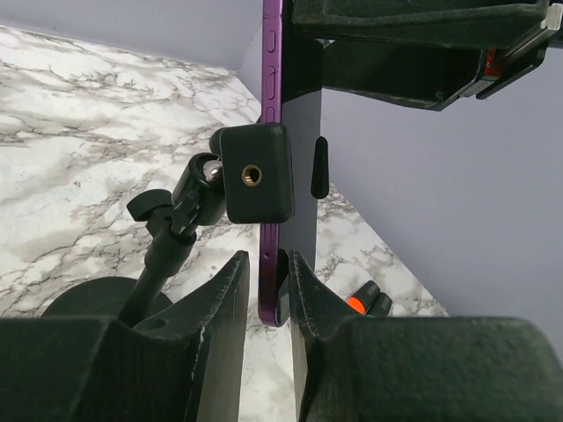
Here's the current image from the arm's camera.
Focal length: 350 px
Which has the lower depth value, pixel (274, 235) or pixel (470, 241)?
pixel (274, 235)
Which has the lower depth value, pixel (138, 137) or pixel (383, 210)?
pixel (138, 137)
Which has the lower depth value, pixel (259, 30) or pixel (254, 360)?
pixel (254, 360)
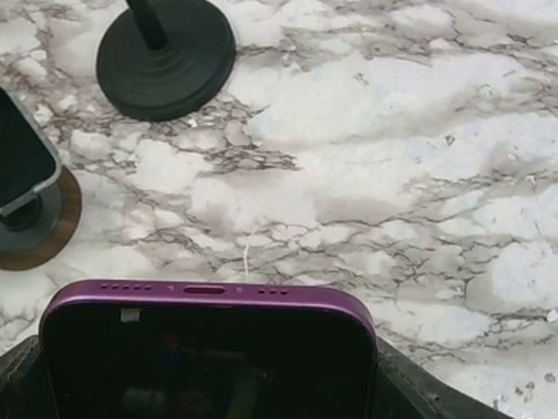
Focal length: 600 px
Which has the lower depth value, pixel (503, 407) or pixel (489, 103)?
pixel (503, 407)
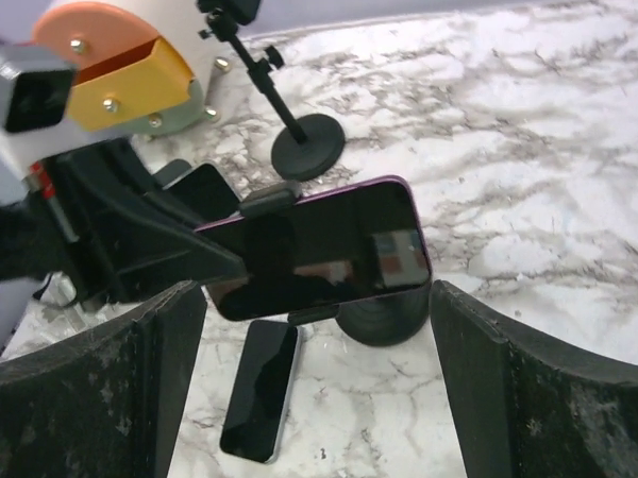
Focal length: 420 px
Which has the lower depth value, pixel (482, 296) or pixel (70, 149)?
pixel (70, 149)
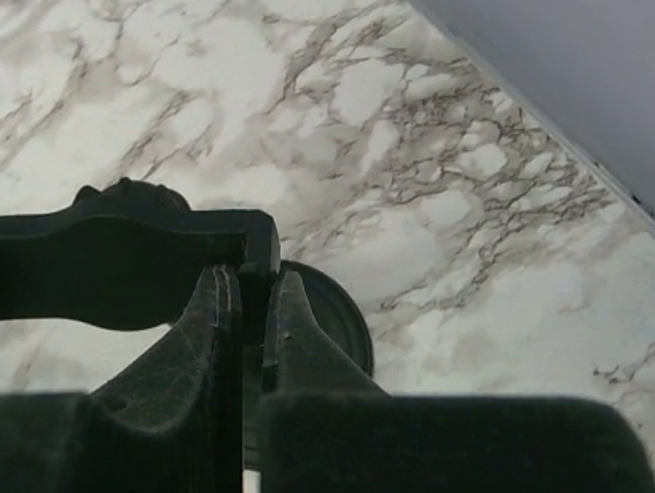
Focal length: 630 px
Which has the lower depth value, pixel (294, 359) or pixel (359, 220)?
pixel (294, 359)
